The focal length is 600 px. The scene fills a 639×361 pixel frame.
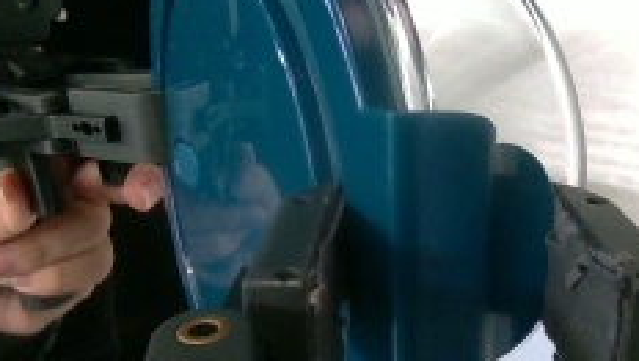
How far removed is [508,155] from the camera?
0.103 metres

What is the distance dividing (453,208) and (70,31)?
44.99 inches

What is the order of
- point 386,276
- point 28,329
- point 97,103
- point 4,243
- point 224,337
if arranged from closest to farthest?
point 224,337 < point 386,276 < point 97,103 < point 4,243 < point 28,329

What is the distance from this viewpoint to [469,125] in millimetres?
89

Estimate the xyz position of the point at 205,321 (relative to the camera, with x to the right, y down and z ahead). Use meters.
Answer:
(-0.013, 0.017, 0.072)

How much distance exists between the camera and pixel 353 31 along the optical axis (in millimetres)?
97

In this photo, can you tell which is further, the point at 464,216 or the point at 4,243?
the point at 4,243

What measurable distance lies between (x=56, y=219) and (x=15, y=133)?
0.201 feet

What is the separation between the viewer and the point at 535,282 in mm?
96

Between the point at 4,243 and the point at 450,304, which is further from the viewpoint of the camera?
the point at 4,243

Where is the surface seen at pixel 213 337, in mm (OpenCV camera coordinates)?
(-12, 18, 68)

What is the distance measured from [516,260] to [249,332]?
50mm

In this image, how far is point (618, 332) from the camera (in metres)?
0.069

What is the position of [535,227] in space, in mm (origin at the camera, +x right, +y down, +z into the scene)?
(37, 8, 97)

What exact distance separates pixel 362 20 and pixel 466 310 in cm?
4.9

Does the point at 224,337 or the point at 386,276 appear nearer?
the point at 224,337

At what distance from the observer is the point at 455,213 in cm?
8.9

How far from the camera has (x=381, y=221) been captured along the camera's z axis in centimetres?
8.9

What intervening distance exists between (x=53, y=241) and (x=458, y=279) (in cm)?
21.9

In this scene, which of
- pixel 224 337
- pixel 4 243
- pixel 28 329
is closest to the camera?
pixel 224 337

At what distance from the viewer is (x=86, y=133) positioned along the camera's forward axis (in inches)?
8.34

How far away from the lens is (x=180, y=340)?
6.8 cm
